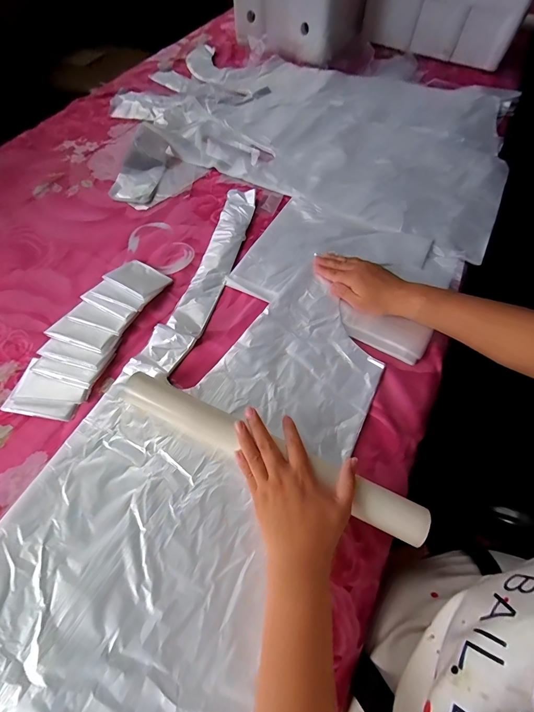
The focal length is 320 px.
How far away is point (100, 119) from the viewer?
69.3 cm

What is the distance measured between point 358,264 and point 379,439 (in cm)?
25.2

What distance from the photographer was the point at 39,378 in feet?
1.346

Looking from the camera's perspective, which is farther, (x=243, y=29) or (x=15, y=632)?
(x=243, y=29)

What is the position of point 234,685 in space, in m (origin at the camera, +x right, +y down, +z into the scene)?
(-0.029, 0.291, 0.282)

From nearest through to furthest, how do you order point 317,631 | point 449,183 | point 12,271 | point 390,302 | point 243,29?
point 317,631 → point 390,302 → point 12,271 → point 449,183 → point 243,29

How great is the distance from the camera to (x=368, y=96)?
717 millimetres

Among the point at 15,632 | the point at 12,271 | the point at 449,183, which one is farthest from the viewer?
the point at 449,183

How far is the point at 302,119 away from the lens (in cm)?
68.9

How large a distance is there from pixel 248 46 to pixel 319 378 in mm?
883

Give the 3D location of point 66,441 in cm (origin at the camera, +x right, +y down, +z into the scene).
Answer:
(-23.5, 10.1, 37.5)

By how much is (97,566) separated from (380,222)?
629 millimetres

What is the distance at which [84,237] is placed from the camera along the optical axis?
0.538 m

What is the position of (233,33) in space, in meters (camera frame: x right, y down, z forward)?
(-0.095, -0.905, 0.896)

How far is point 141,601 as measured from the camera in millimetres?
310

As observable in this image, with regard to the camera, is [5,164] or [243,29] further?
[243,29]

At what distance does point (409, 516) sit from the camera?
31.9cm

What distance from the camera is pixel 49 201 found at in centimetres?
58.0

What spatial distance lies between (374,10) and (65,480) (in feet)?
4.044

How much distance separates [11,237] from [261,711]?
693mm

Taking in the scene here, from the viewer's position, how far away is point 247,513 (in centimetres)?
34.9

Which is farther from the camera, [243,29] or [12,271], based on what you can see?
[243,29]

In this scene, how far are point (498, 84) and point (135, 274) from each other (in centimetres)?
100.4
